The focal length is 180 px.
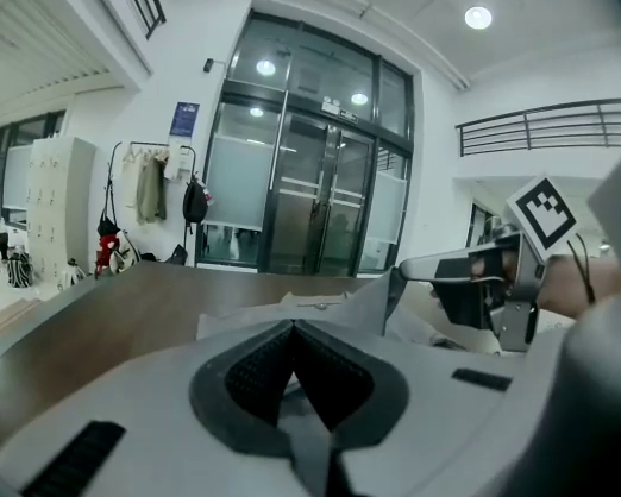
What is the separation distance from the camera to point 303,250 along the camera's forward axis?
9.098ft

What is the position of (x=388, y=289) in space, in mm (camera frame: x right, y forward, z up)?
(93, 208, -49)

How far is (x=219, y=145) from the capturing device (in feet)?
6.542

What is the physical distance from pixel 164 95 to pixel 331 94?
8.062 ft

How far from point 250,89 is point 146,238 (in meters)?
2.415

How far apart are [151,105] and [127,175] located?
1.030 meters

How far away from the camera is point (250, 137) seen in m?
2.109

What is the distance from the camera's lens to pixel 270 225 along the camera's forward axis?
2.461 meters

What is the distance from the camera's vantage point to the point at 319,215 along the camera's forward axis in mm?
2703

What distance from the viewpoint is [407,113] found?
2.906m

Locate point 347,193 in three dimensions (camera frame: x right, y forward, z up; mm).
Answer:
(608, 2773, 871)

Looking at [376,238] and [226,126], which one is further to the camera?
[376,238]

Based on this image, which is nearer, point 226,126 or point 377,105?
point 226,126

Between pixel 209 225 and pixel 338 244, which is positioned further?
pixel 338 244

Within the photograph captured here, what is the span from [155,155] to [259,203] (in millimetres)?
1429

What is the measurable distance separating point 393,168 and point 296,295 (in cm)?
341.9

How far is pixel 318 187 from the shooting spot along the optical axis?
2578mm

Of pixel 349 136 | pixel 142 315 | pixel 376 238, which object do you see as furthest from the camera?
pixel 376 238

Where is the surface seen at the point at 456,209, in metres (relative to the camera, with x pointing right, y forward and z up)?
(3.227, 3.399, 0.771)

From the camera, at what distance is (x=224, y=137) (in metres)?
1.981

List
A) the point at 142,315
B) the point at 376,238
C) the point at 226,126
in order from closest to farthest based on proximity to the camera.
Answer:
the point at 142,315 < the point at 226,126 < the point at 376,238

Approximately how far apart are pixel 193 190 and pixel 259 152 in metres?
1.143

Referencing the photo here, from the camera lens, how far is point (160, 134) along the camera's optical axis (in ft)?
4.665
